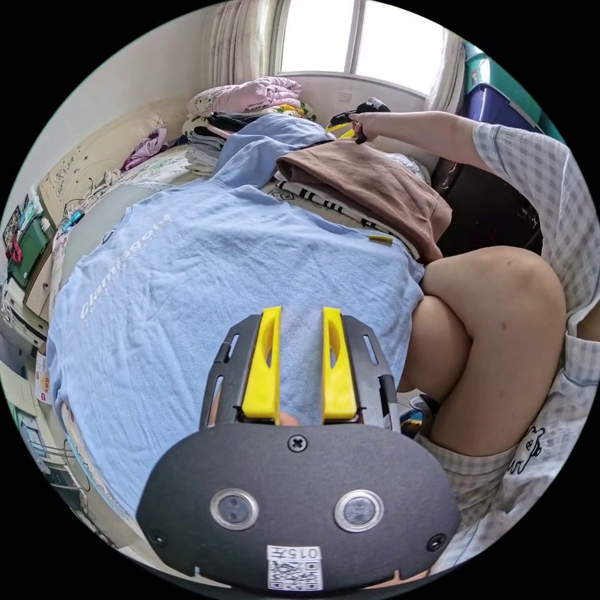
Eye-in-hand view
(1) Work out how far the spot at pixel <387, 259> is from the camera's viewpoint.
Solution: The camera is 22.7 centimeters from the spot at pixel <387, 259>.
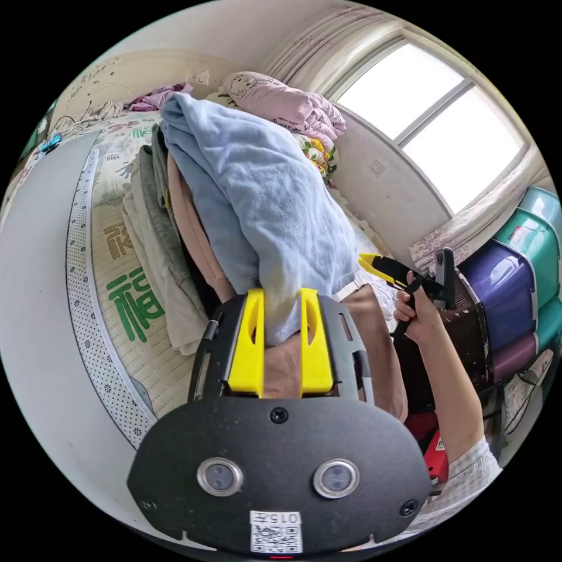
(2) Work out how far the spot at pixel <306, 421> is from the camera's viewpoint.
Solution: The camera is 4.3 centimeters from the spot at pixel <306, 421>.
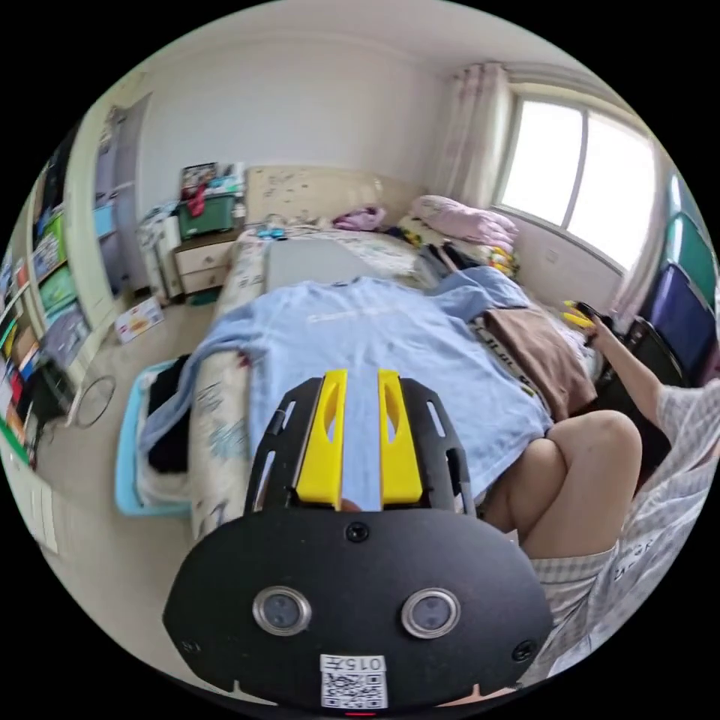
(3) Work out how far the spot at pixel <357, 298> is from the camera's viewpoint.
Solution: The camera is 58.0 centimeters from the spot at pixel <357, 298>.
